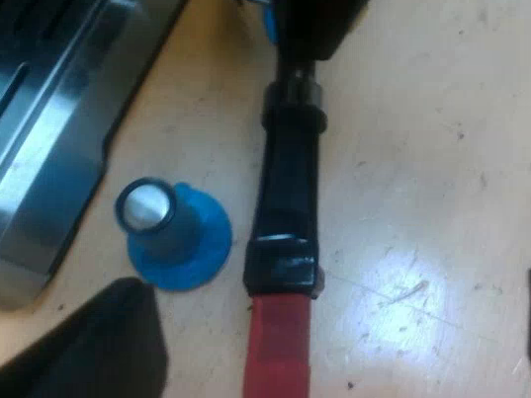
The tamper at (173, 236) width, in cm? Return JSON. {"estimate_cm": 5.0}
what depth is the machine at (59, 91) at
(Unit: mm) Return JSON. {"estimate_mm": 272}
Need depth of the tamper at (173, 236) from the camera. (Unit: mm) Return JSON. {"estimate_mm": 251}
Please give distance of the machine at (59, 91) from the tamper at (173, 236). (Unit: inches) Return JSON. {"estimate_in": 3.4}
